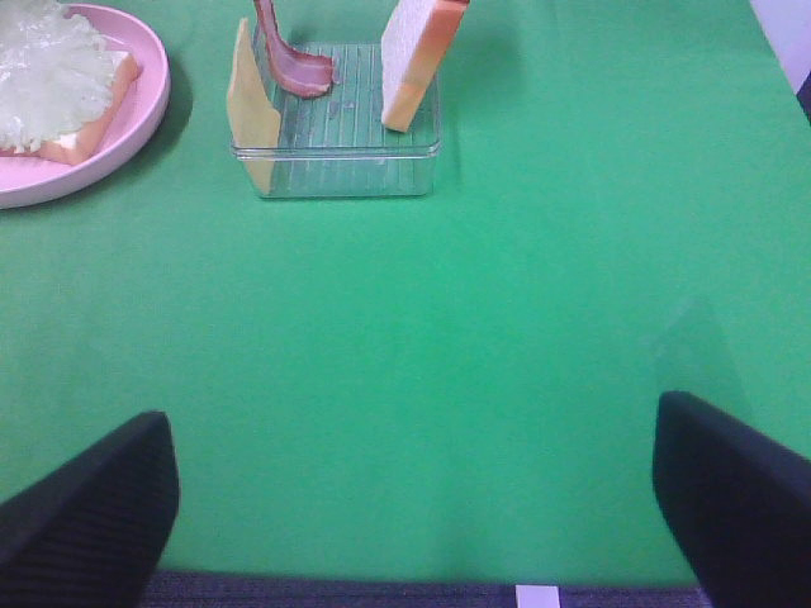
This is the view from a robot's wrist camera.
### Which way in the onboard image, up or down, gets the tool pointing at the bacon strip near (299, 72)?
up

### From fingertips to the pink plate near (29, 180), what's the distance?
approximately 42.2 centimeters

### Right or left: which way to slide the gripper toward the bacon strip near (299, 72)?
left

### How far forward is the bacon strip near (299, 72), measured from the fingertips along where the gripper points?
approximately 42.8 centimeters

